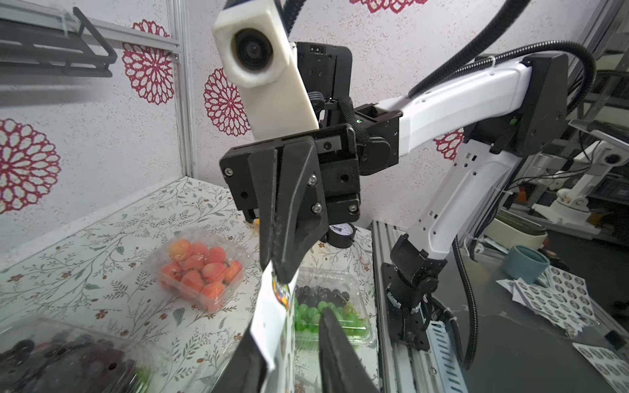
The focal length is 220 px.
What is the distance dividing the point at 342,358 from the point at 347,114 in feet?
0.623

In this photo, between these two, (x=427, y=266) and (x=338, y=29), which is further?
(x=338, y=29)

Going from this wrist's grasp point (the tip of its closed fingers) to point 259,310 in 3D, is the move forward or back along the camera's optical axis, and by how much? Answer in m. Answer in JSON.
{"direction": "back", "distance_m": 0.026}

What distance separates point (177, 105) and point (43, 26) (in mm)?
363

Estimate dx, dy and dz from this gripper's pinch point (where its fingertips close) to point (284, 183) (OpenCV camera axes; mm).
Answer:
(-8, -56, 27)

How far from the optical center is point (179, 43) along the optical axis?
67.5 cm

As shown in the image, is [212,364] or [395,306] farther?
[395,306]

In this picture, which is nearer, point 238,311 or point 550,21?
point 238,311

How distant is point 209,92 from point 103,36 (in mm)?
281

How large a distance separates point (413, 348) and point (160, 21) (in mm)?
978

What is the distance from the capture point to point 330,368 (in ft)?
0.223

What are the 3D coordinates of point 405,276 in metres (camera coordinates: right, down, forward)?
(0.212, 0.154, 0.437)

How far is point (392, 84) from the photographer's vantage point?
1.960 ft

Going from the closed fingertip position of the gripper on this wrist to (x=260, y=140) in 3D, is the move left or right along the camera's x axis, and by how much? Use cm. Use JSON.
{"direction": "left", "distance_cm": 2.9}

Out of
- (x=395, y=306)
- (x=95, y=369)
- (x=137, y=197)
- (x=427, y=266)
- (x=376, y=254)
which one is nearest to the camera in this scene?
(x=95, y=369)

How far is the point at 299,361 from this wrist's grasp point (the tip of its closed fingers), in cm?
33.0

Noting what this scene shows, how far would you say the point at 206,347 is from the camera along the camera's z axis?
356 millimetres

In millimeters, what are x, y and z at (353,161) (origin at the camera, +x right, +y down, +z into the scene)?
(38, -21, 152)

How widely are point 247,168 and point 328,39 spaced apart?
58.0 cm

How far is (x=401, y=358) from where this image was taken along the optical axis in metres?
0.384

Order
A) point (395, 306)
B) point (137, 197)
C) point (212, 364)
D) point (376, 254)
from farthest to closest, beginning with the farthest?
point (137, 197) → point (376, 254) → point (395, 306) → point (212, 364)

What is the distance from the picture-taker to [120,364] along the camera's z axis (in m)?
0.263

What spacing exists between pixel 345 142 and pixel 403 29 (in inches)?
22.62

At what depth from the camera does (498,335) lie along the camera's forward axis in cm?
46.2

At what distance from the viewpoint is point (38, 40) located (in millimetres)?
374

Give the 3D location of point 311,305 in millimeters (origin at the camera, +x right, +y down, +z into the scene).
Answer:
(22, 186, 394)

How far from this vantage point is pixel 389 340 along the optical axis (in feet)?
1.328
